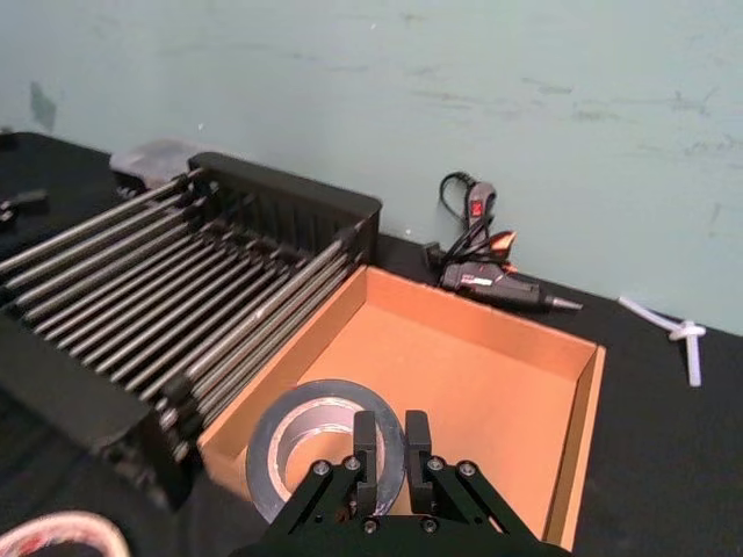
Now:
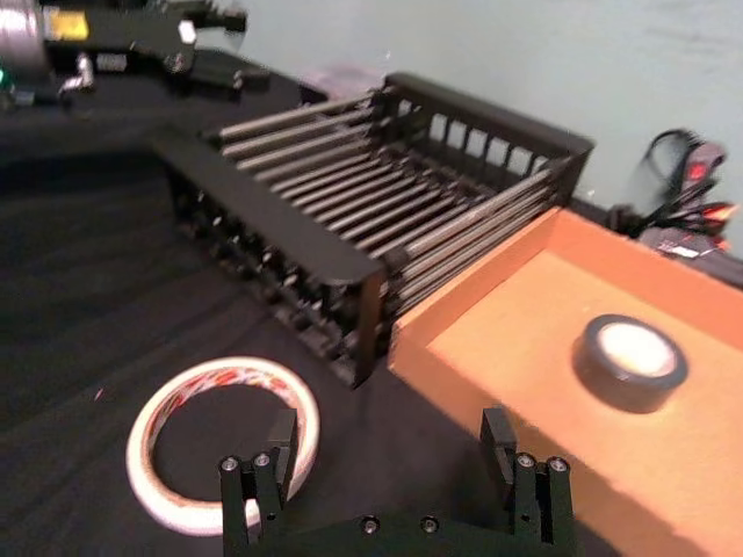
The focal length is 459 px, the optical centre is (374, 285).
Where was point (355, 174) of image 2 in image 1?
[177, 262]
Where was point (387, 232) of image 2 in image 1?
[206, 325]
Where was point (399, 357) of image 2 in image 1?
[215, 468]
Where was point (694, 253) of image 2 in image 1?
[489, 281]
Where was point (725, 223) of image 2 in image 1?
[508, 250]
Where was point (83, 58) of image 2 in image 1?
out of view
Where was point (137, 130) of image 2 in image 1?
out of view
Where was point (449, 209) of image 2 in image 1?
[272, 281]
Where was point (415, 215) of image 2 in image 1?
[235, 298]
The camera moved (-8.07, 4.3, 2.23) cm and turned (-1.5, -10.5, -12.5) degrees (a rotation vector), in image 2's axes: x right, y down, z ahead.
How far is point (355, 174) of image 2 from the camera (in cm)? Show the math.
In image 1: (177, 262)
Lens distortion: small
With the camera's turn undone = (177, 262) rotated by (1.5, 10.5, 12.5) degrees = (280, 221)
Parallax in x = 280 − 355 = -75 px
Pixels from centre = 280 − 374 = -94 px
Depth = (focal length × move right − pixels from centre × move ahead) / parallax = (459 × (-8.07) − (-94) × 2.23) / (-75) = (-3704.13 − (-209.62)) / (-75) = -3494.51 / (-75) = 46.6 cm
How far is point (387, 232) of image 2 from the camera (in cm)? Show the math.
In image 1: (206, 325)
Lens distortion: small
With the camera's turn undone = (206, 325) rotated by (1.5, 10.5, 12.5) degrees = (293, 285)
Parallax in x = 293 − 387 = -94 px
Pixels from centre = 293 − 374 = -81 px
Depth = (focal length × move right − pixels from centre × move ahead) / parallax = (459 × (-8.07) − (-81) × 2.23) / (-94) = (-3704.13 − (-180.63)) / (-94) = -3523.5 / (-94) = 37.5 cm
